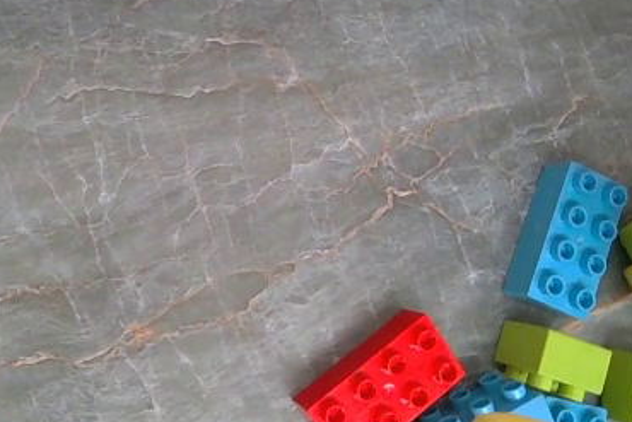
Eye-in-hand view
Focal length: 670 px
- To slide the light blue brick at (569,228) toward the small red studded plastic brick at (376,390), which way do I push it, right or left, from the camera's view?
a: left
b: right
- a
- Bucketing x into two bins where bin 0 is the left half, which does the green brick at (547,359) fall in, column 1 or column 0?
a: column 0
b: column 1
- b
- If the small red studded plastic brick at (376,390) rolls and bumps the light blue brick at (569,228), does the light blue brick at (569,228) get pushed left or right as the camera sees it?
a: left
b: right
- b
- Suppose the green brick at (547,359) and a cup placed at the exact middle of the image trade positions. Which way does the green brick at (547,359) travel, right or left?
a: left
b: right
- a
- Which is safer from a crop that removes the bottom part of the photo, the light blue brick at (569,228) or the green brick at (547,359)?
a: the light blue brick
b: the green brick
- a
